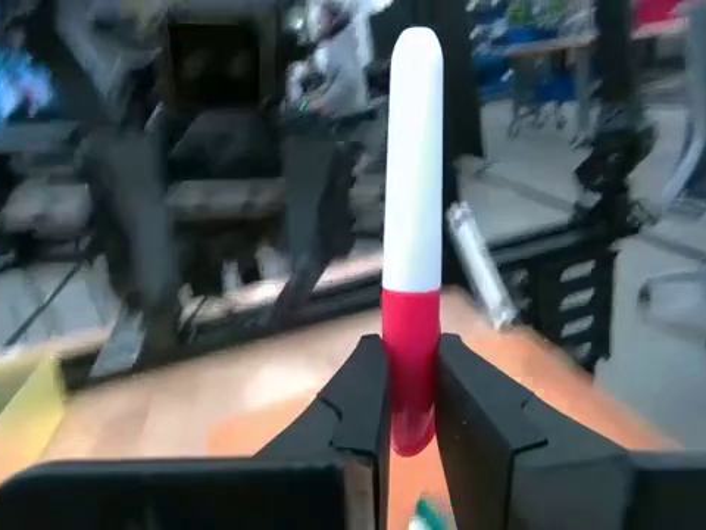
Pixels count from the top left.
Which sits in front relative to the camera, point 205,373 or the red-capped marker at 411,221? The red-capped marker at 411,221
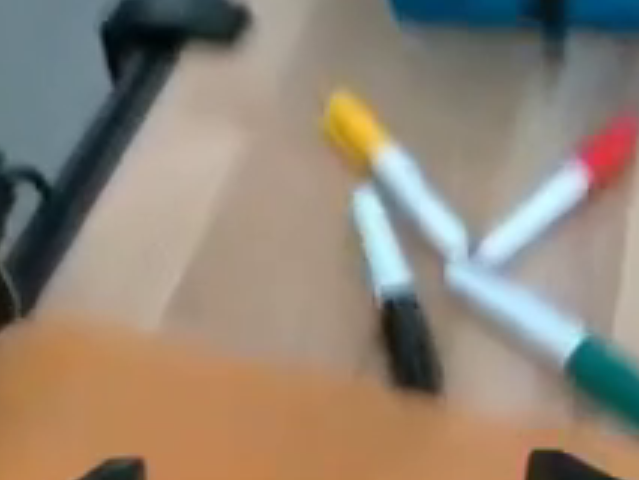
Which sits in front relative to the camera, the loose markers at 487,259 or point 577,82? The loose markers at 487,259
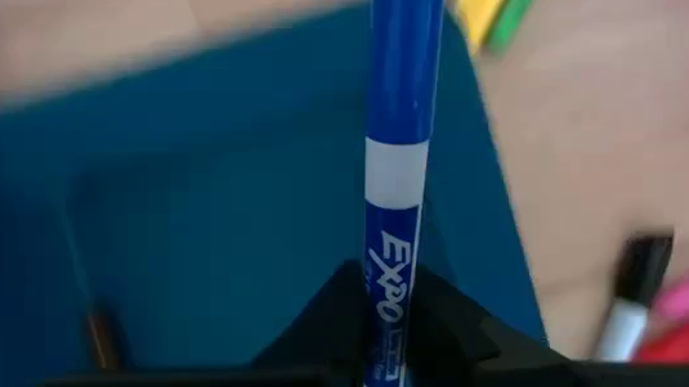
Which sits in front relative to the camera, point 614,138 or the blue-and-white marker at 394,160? The blue-and-white marker at 394,160
